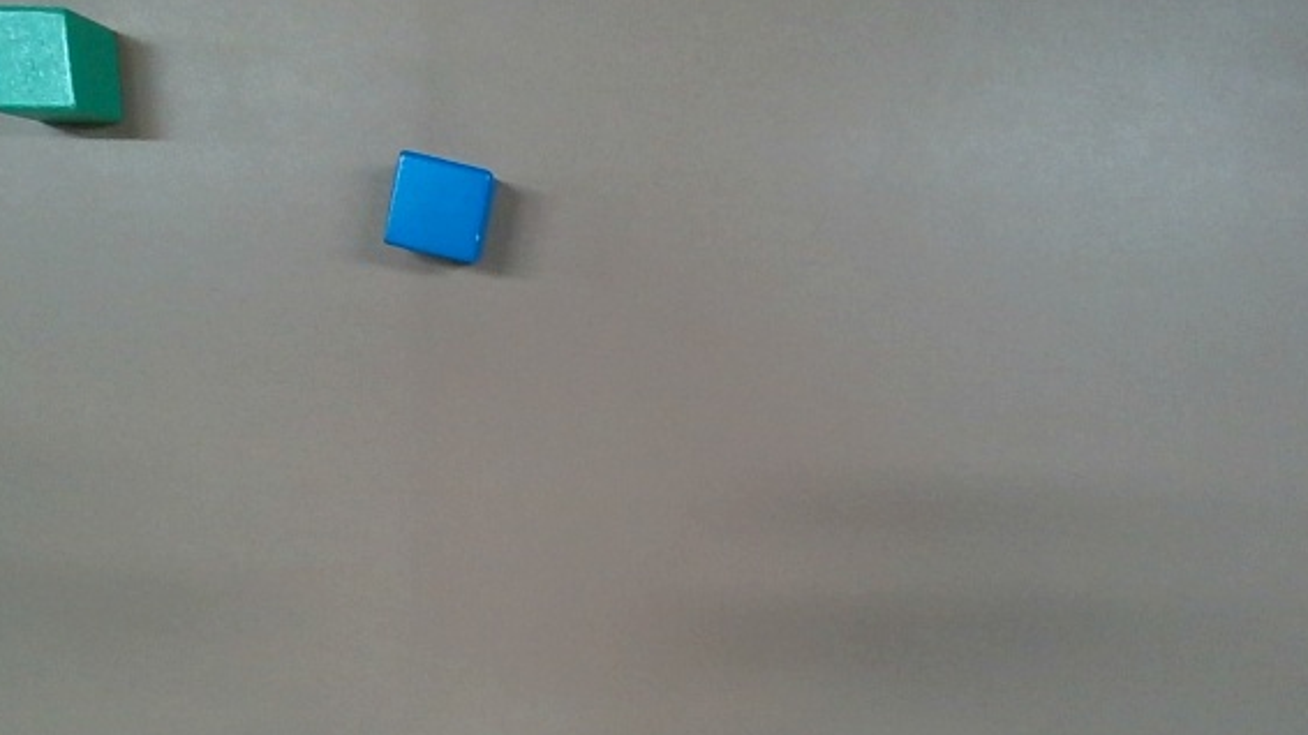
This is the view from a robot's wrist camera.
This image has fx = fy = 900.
- Range to the green cube at (49, 61)?
- Approximately 45.7 centimeters.
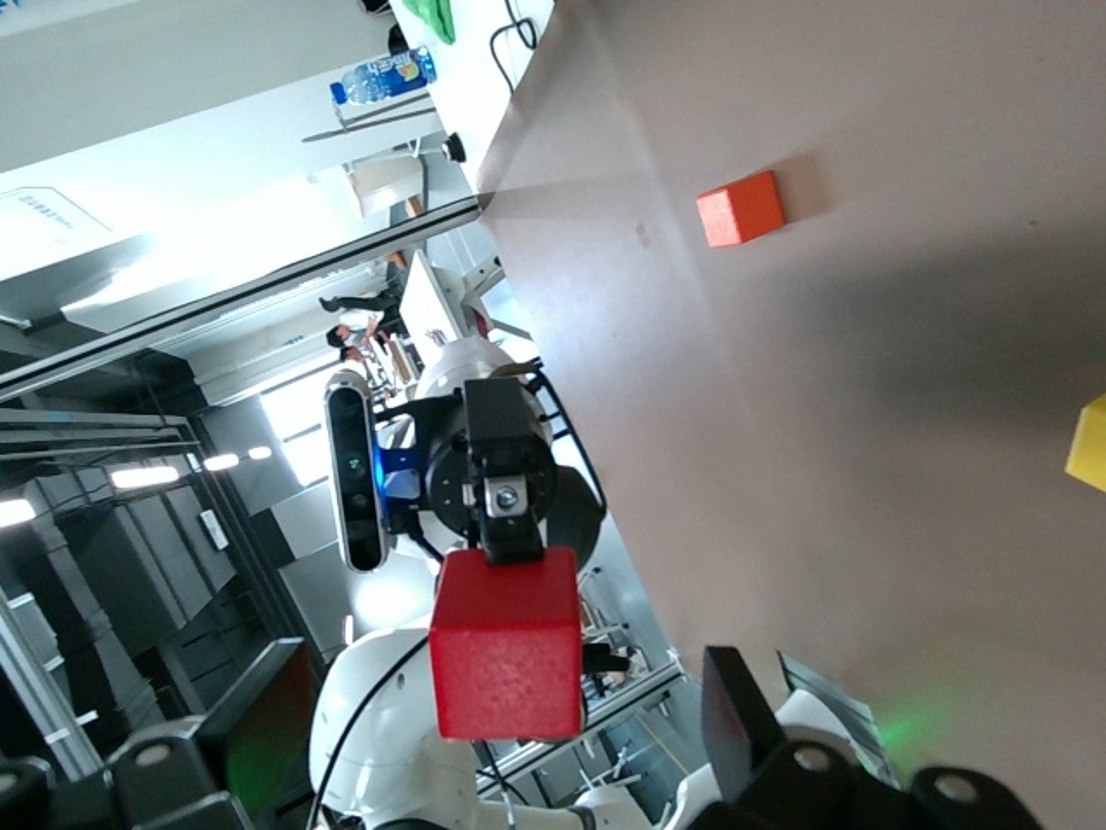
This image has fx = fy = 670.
- Range to the red block at (738, 211)?
- Approximately 57.0 centimeters.
